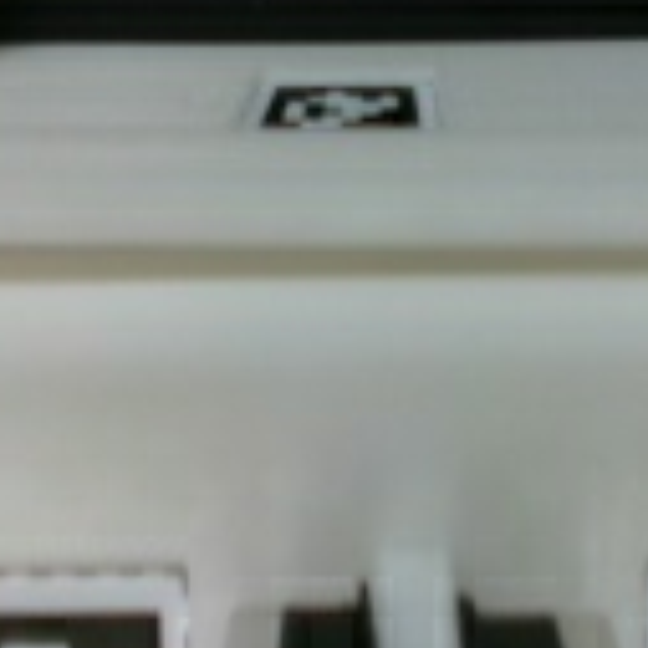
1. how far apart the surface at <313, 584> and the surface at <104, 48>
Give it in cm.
Roughly 6.4 centimetres.
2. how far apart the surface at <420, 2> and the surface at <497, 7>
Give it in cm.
Roughly 1.3 centimetres.
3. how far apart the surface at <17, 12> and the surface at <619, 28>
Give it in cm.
Roughly 10.0 centimetres.
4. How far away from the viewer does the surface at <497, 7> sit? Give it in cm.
Roughly 13.0 centimetres.
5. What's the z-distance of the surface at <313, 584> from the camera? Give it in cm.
Roughly 10.8 centimetres.
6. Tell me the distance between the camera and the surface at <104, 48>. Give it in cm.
Roughly 13.6 centimetres.
